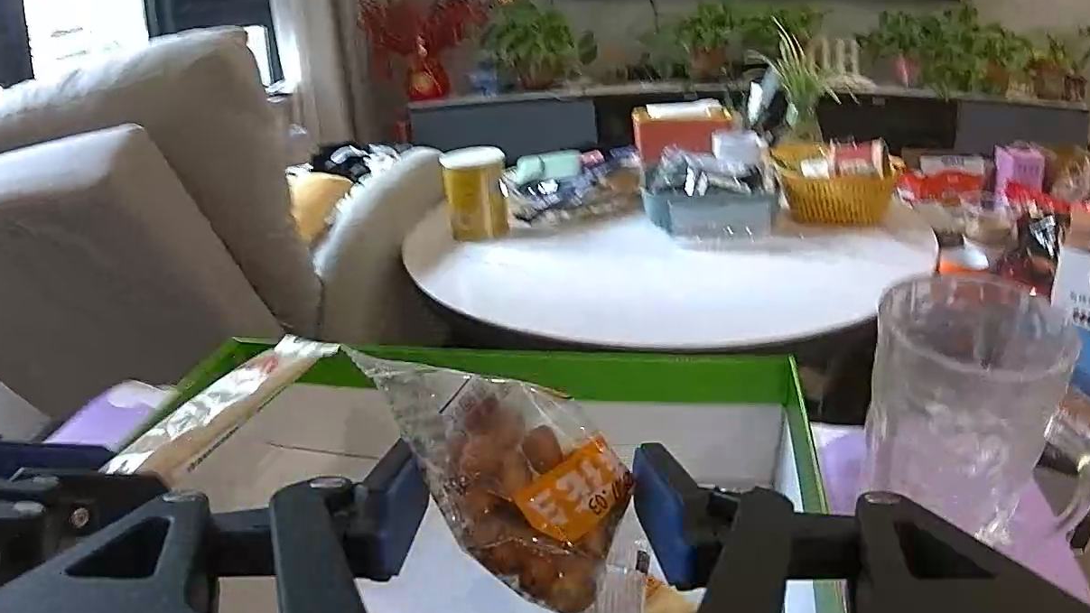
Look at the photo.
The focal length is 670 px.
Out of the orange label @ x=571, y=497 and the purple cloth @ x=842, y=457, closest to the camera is the orange label.
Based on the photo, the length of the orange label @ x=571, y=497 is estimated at 0.02 m.
